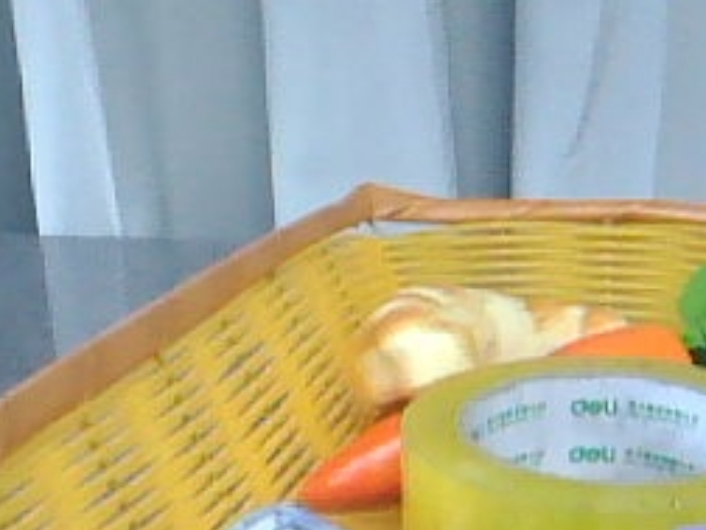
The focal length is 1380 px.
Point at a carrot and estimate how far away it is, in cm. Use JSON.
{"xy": [362, 475], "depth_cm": 42.1}
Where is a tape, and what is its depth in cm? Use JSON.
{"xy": [637, 447], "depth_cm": 40.6}
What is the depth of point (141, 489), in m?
0.35
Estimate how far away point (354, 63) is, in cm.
72.9
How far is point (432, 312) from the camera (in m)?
0.44
